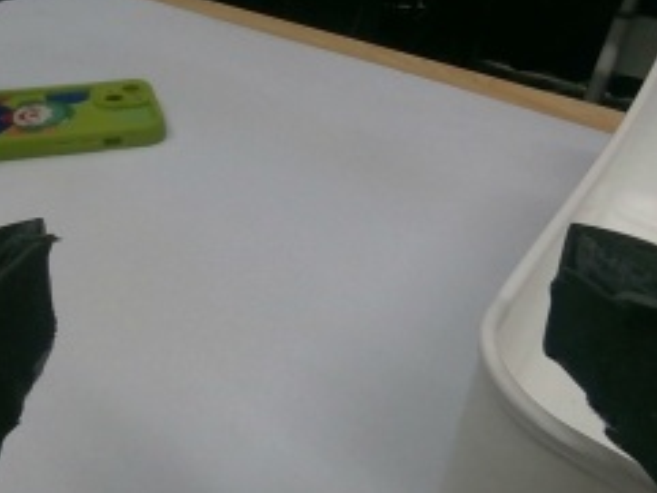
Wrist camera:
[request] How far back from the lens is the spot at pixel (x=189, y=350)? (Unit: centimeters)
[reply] around 22.7 centimetres
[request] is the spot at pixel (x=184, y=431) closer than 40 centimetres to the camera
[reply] yes
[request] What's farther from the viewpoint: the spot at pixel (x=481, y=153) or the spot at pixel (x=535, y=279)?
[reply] the spot at pixel (x=481, y=153)
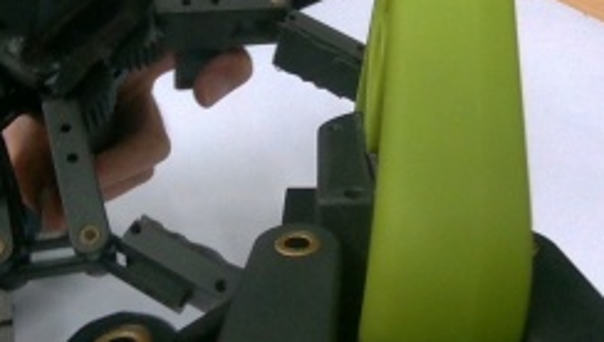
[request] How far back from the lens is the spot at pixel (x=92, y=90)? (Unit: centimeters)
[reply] around 17.2 centimetres
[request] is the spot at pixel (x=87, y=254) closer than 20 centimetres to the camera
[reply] yes
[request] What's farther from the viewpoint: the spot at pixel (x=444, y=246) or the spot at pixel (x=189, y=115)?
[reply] the spot at pixel (x=189, y=115)
